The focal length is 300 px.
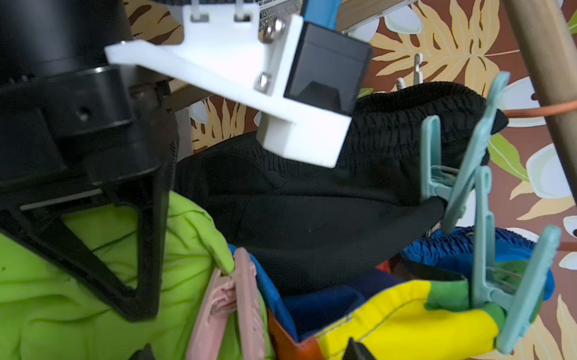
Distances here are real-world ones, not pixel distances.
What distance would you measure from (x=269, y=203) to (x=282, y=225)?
2.0cm

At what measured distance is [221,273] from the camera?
0.129 m

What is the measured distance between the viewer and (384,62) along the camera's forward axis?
64.4 centimetres

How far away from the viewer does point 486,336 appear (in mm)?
145

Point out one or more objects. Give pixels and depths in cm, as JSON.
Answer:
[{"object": "pale pink clothespin", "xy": [253, 325], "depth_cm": 10.1}, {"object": "black shorts", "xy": [302, 205], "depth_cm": 21.2}, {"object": "colour-blocked shorts", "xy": [408, 321], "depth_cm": 13.6}, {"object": "mint-teal clothespins", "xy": [475, 150], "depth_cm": 16.1}]

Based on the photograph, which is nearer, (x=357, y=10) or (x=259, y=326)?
(x=259, y=326)

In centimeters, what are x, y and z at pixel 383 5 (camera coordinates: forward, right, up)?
(33.7, 9.4, 16.7)

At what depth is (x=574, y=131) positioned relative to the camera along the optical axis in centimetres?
26.4

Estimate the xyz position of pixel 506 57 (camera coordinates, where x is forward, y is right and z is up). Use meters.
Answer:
(0.573, 0.355, 0.188)

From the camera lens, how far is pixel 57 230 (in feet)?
0.324

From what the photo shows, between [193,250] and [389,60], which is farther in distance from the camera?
[389,60]

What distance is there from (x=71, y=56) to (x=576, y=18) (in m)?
0.717

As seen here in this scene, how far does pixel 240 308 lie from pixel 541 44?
0.310 meters

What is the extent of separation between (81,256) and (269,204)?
129mm

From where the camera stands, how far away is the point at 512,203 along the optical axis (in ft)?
1.717

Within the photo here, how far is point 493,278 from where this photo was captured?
6.39 inches

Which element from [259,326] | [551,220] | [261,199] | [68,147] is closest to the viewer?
[68,147]

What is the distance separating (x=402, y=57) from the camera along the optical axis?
2.079 feet
